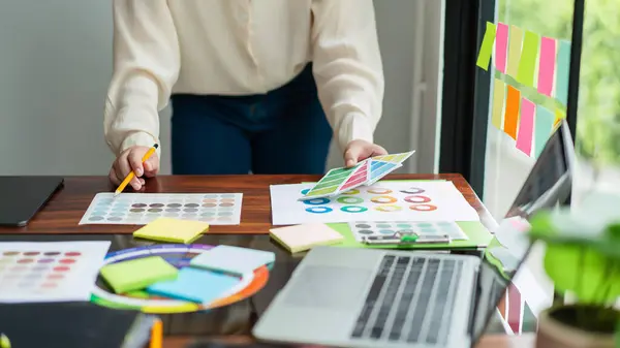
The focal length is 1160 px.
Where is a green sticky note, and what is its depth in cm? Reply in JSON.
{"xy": [137, 274], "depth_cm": 109.8}
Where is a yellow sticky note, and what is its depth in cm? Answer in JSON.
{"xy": [172, 230], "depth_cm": 123.8}
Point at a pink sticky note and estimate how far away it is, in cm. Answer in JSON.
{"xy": [547, 65], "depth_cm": 167.3}
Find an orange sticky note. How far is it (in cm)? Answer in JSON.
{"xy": [512, 112], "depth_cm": 185.6}
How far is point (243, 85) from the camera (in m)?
1.725
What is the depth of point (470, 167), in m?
2.139
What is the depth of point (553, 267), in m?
0.901
